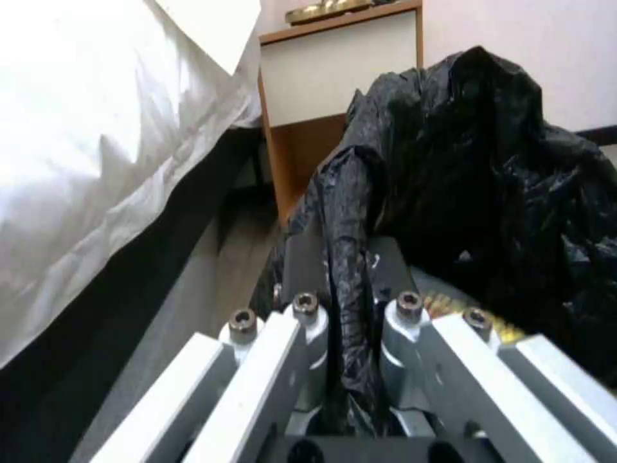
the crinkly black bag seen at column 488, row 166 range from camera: 17.3 centimetres
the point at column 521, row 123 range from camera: 16.4 centimetres
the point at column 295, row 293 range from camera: 9.9 centimetres
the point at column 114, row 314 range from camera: 33.9 centimetres
